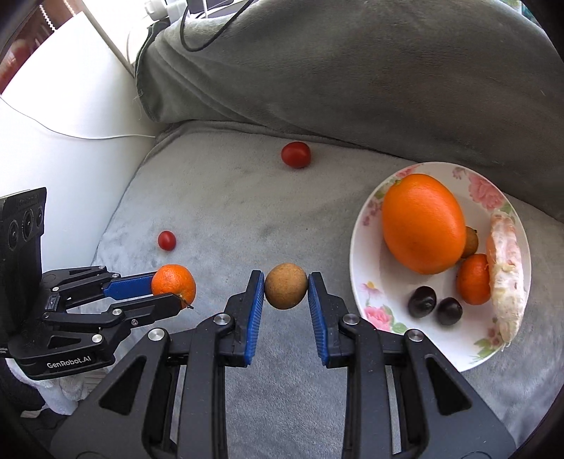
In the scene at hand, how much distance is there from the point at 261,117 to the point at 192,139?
15.4 cm

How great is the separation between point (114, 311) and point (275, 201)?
184 mm

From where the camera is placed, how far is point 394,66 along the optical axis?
11.6 cm

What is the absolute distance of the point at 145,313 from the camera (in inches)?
4.38

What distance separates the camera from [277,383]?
0.487ft

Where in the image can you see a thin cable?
(91, 138)

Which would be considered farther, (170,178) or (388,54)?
(170,178)

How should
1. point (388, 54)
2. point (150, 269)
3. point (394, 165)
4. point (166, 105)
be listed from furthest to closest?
point (166, 105) → point (150, 269) → point (394, 165) → point (388, 54)

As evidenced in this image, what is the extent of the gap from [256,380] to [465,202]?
24.9cm

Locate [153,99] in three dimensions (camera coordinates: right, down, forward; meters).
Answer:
(-0.234, -0.222, 0.294)

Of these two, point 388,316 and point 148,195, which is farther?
point 148,195

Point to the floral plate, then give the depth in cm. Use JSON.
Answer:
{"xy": [368, 282], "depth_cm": 14.7}

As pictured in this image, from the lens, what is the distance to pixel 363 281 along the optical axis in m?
0.146

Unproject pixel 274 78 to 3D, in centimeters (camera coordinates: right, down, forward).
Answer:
(-0.9, -14.2, 18.1)

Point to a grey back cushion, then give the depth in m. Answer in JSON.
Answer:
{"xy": [352, 71], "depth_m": 0.135}

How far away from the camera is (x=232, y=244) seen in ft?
0.740

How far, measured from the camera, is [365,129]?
20.0 cm

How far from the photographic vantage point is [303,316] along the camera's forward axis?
0.563 feet

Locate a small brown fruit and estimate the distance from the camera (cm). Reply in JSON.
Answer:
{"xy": [285, 286], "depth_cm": 11.1}

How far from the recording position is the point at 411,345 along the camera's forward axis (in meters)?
0.059

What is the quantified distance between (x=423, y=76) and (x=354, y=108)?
0.258 ft
